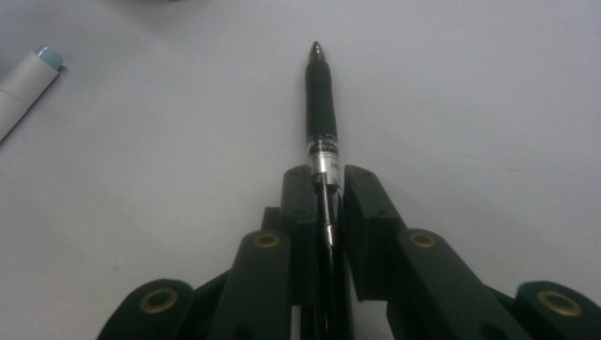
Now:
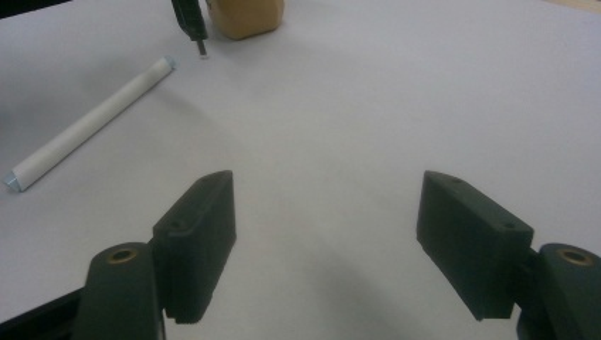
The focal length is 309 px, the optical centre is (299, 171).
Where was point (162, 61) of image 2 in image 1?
[33, 60]
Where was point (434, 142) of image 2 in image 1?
[554, 219]
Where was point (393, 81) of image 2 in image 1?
[456, 82]
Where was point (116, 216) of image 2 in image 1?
out of view
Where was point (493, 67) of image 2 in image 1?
out of view
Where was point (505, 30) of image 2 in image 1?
out of view
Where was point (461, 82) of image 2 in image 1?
[565, 80]
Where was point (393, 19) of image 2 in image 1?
out of view
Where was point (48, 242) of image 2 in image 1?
out of view
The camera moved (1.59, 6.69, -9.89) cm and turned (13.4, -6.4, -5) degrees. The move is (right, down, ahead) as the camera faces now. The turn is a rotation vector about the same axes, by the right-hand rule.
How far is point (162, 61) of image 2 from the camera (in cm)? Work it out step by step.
Same point in image 1: (33, 60)
Lens distortion: small
With the camera's turn undone = (33, 60) rotated by (-13.4, 6.4, 5) degrees = (107, 124)
Shift in y = 124 - 61 = 63 px
Pixels from centre = 124 - 171 = -47 px
Depth = (focal length * move down - pixels from centre * move ahead) / shift = (309 * 6.69 - (-47) * (-9.89)) / 63 = (2067.21 - 464.83) / 63 = 1602.38 / 63 = 25.4 cm
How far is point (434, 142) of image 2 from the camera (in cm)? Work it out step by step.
Same point in image 1: (554, 219)
Lens distortion: small
With the camera's turn undone = (554, 219) rotated by (-13.4, 6.4, 5) degrees = (634, 337)
Shift in x = 634 - 434 = 200 px
Pixels from centre = 634 - 299 = 335 px
Depth = (focal length * move right - pixels from centre * move ahead) / shift = (309 * 1.59 - 335 * (-9.89)) / 200 = (491.31 - (-3313.15)) / 200 = 3804.46 / 200 = 19.0 cm
